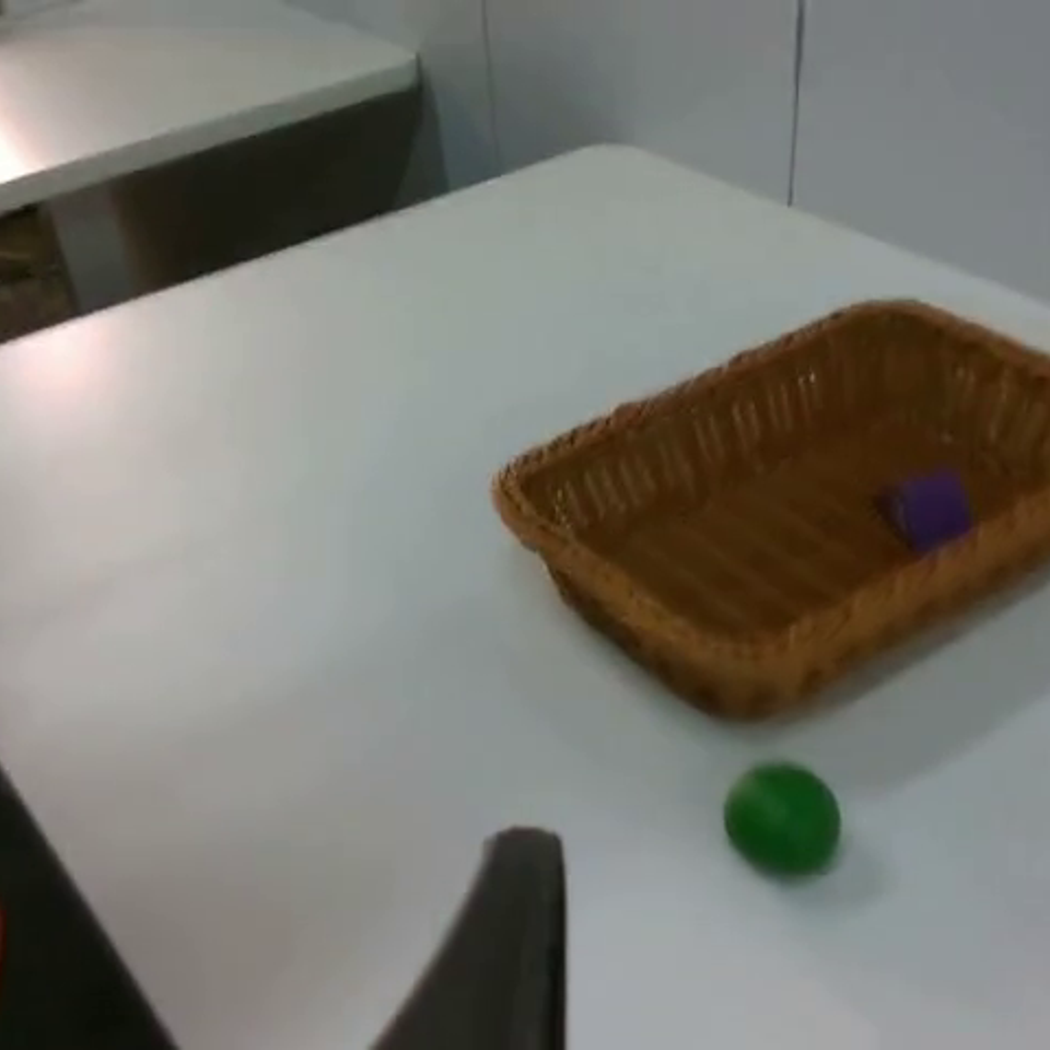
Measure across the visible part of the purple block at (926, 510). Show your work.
Actual size ≈ 3.7 cm
Edge pixels: (895, 525), (964, 493)
Size in pixels = √((964 − 895)² + (525 − 493)²) = 76 px
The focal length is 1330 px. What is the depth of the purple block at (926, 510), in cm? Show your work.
Depth = focal length × actual size / size in pixels = 1330 × 3.7 / 76 = 64.8 cm
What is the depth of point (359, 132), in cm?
147.4
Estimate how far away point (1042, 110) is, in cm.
84.4
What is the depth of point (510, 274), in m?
0.982
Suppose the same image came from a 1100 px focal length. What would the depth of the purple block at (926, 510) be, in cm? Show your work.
Depth = focal length × actual size / size in pixels = 1100 × 3.7 / 76 = 53.6 cm
